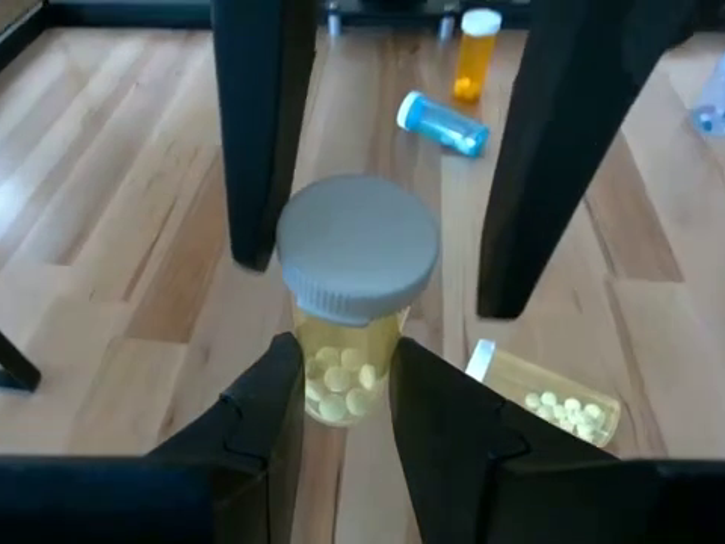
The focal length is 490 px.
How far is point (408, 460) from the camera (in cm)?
9.0
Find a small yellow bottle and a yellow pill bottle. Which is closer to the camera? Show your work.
Small yellow bottle: pixel (473, 29), depth ~ 34.9 cm
Yellow pill bottle: pixel (358, 239), depth ~ 8.2 cm
Comparison: 8.2 < 34.9
Closer: yellow pill bottle
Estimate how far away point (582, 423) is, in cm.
21.1
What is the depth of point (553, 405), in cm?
22.1
